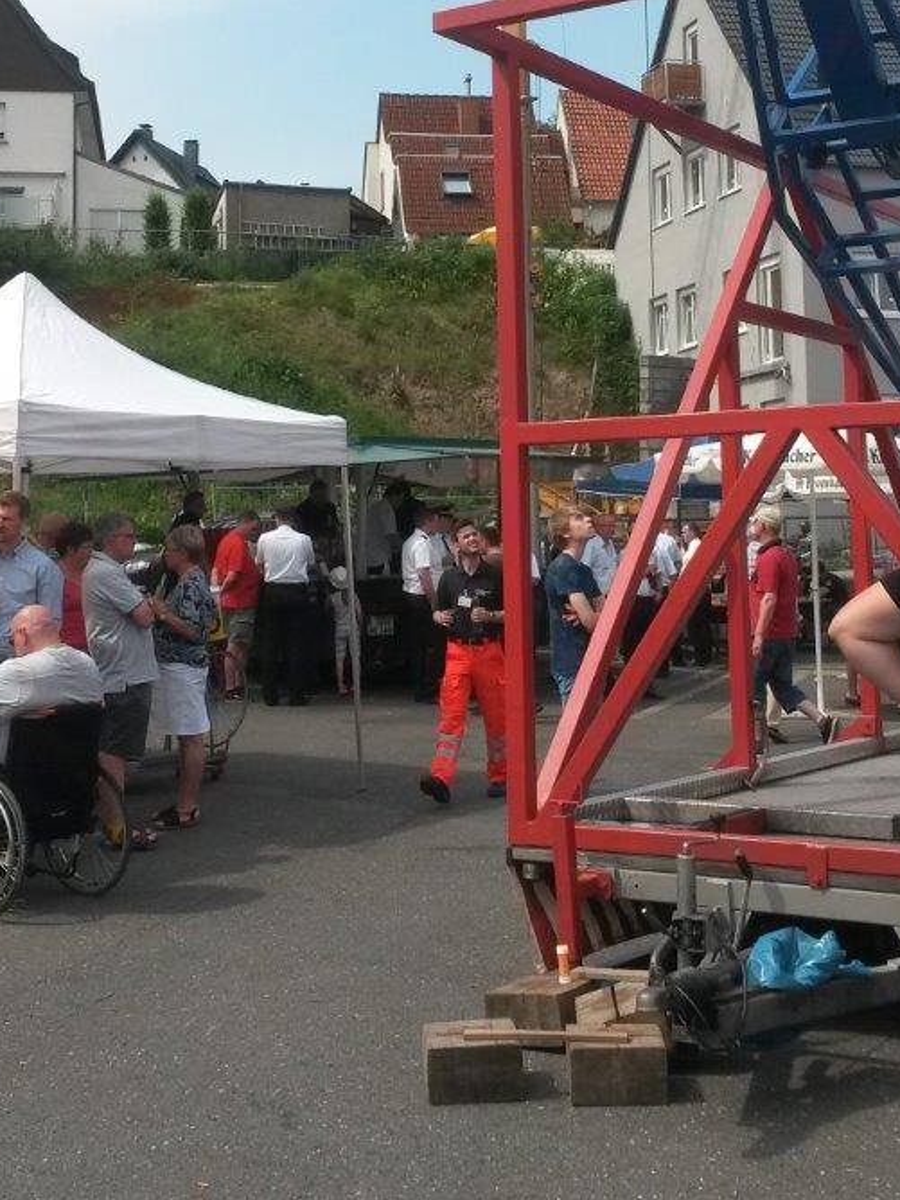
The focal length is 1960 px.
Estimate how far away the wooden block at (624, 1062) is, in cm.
523.4
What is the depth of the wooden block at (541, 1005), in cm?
556.6
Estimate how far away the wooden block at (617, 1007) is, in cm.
550.0
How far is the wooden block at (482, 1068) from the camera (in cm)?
531.6
